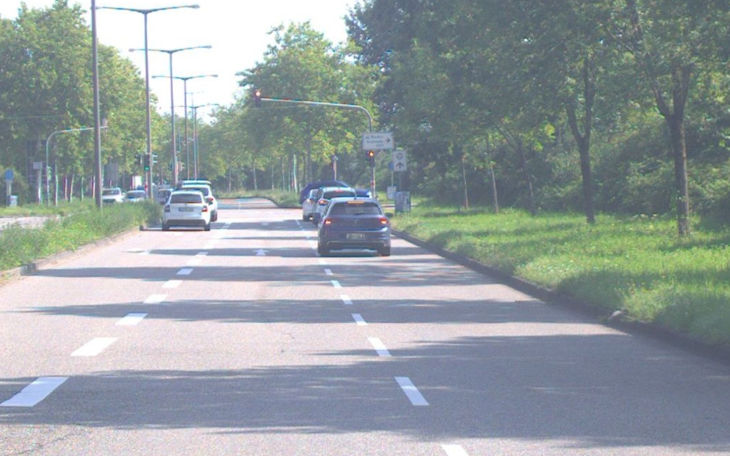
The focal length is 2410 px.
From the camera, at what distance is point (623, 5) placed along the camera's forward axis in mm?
53685

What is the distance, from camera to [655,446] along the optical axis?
14.7m

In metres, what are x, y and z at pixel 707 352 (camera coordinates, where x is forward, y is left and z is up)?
(23.85, -3.40, -1.22)

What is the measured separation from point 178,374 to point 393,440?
5614mm

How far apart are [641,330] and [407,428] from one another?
12.1 meters

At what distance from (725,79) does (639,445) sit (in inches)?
1326

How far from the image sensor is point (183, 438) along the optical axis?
15.1m

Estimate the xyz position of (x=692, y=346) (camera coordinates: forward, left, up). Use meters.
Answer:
(24.87, -3.38, -1.22)

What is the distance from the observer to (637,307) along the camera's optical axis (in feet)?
98.3

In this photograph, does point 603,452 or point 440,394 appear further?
point 440,394

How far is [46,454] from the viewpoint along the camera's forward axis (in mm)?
14042

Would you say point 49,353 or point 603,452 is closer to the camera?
point 603,452

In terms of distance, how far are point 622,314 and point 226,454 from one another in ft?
53.8

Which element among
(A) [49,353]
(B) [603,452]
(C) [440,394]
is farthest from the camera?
(A) [49,353]

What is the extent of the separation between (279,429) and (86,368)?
18.4 ft

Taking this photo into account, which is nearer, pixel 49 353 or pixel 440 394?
pixel 440 394

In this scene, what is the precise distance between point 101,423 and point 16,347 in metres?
8.22

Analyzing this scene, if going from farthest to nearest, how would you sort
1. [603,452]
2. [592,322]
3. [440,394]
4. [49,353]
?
[592,322] → [49,353] → [440,394] → [603,452]

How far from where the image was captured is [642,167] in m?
77.8

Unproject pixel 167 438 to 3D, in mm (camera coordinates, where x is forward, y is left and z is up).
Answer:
(15095, 1241, -1309)

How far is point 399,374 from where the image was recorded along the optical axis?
20650 millimetres

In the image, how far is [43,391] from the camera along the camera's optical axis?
1870 centimetres

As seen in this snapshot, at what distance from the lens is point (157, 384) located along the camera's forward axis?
19357mm
